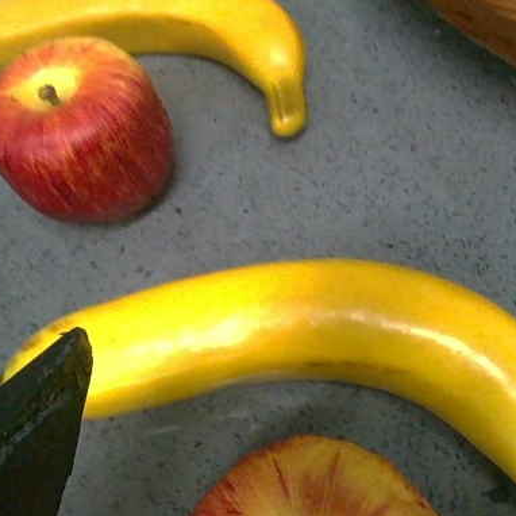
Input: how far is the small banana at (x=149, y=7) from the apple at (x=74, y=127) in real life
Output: roughly 4.3 inches
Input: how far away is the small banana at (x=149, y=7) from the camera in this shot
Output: roughly 10.4 inches
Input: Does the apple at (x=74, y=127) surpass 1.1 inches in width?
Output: yes
